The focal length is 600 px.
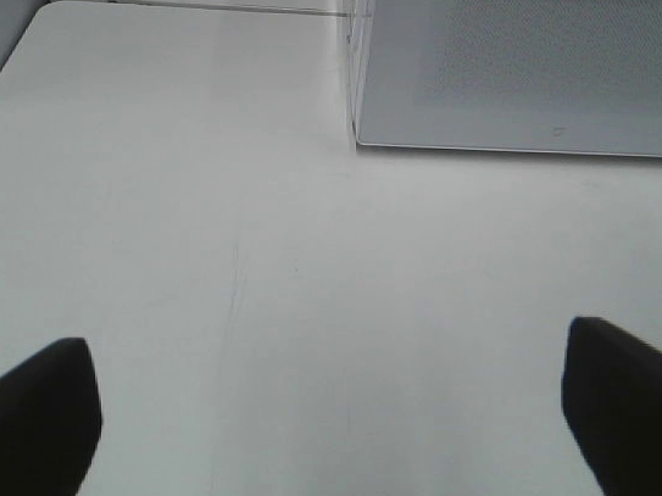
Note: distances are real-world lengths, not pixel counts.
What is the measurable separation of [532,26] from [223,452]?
1.168ft

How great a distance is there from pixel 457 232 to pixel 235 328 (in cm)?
18.9

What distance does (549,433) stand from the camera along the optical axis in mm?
373

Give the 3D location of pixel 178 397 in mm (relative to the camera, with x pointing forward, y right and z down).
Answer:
(374, -93, 91)

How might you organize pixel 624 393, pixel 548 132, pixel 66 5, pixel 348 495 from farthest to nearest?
pixel 66 5 > pixel 548 132 > pixel 348 495 > pixel 624 393

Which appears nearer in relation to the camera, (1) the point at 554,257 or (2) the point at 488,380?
(2) the point at 488,380

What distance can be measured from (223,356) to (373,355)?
0.098 m

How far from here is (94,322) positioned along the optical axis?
15.98 inches

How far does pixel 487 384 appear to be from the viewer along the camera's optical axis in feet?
1.285

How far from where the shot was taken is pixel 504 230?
47.4 cm

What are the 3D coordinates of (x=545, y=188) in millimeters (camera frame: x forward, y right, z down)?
(510, 182, -51)

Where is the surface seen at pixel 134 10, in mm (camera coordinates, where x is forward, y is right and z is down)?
(669, -220, -266)

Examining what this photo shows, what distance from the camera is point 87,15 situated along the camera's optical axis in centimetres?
65.8

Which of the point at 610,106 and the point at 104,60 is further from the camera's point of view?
the point at 104,60

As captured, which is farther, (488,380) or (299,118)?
(299,118)

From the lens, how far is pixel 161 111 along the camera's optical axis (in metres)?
0.557

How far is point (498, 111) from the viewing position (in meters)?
0.490

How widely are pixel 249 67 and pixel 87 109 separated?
0.530 ft

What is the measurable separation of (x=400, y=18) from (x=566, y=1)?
116 millimetres

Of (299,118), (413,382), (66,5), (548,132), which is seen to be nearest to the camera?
(413,382)

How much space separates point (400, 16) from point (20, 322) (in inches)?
13.07

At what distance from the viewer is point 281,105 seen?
571 millimetres

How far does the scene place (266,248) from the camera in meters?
0.457
